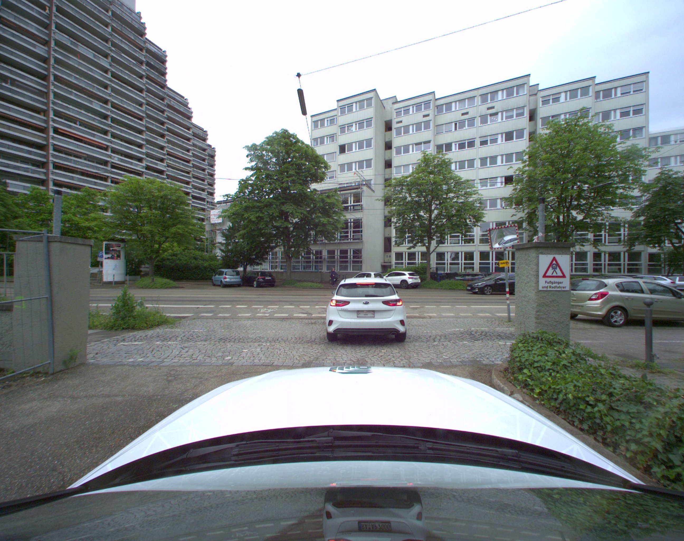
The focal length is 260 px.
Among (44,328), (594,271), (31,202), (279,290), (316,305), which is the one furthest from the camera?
(31,202)

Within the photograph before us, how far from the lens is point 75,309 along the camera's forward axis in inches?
154

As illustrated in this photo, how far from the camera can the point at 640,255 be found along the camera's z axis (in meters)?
31.9

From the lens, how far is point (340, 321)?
5429 mm

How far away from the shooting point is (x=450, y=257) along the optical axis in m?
35.3

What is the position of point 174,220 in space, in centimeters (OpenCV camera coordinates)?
(-1709, -469, 2538)

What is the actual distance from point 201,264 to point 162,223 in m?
6.38

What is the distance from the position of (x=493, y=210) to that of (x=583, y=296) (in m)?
28.6

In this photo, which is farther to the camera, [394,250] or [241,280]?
[394,250]

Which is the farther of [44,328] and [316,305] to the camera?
[316,305]

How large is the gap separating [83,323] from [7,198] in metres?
39.1

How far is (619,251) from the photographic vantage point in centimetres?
3199

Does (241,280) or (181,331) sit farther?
(241,280)

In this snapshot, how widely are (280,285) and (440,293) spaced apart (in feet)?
45.6

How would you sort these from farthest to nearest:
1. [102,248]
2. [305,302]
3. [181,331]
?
[102,248], [305,302], [181,331]

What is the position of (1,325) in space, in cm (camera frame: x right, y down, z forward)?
(-503, 81, 373)

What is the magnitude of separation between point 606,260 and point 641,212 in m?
6.88

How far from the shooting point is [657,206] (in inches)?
984

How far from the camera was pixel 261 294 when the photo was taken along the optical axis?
630 inches

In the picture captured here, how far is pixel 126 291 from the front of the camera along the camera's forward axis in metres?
7.04

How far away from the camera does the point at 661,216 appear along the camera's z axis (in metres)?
25.0

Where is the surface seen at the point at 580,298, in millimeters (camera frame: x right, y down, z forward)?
(7531, 935, 8245)

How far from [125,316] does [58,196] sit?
169 inches
